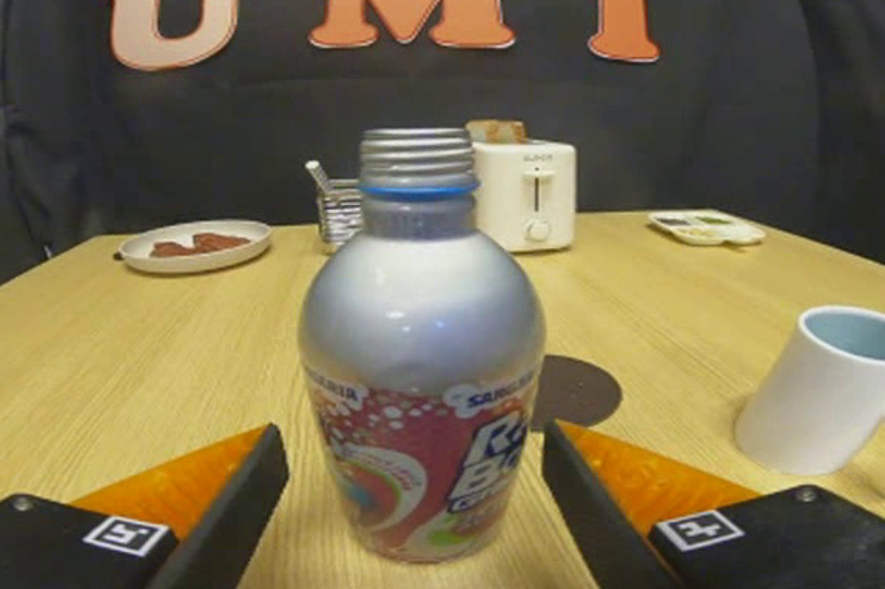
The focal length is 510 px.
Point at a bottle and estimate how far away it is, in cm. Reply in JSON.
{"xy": [423, 312], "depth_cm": 10.1}
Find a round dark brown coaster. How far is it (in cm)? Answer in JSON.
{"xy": [580, 392], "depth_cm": 24.4}
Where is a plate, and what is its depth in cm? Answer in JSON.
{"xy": [162, 265], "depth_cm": 47.3}
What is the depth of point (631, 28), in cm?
62.8
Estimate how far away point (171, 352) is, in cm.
30.7
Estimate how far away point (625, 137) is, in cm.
69.0
